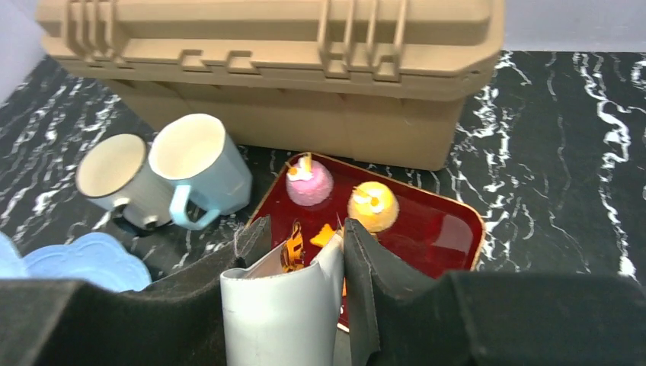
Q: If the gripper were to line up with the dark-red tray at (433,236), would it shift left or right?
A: right
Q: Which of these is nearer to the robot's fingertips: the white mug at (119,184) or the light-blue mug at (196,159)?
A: the light-blue mug
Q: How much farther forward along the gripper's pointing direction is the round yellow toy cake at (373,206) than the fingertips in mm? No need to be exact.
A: approx. 125 mm
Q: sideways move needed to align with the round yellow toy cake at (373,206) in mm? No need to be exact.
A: right by 62 mm
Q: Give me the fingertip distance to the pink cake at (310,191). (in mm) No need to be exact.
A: approx. 235 mm
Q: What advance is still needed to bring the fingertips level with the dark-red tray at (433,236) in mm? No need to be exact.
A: approx. 102 mm
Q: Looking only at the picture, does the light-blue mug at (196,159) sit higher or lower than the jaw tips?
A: higher
